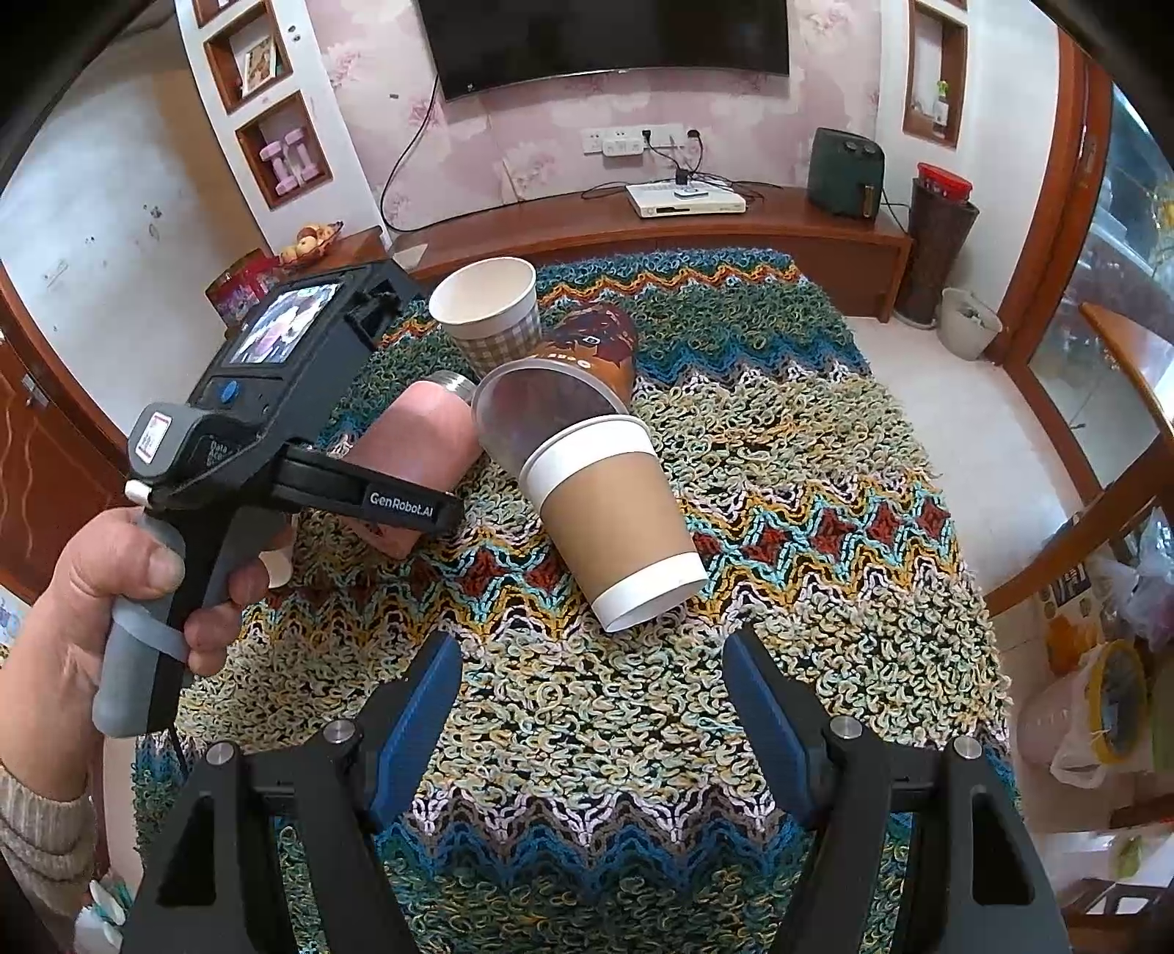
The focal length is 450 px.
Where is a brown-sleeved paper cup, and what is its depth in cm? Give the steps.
Location: (601, 494)
Edge pixels: (558, 550), (670, 491)
Size in pixels = √((670 - 558)² + (550 - 491)²) = 127 px
Actual size ≈ 5.7 cm
Depth = focal length × actual size / size in pixels = 450 × 5.7 / 127 = 20.2 cm
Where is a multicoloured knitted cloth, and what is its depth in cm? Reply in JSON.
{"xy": [593, 803], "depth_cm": 18.0}
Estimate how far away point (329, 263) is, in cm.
102.9
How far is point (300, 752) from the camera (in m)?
0.063
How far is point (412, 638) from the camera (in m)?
0.234
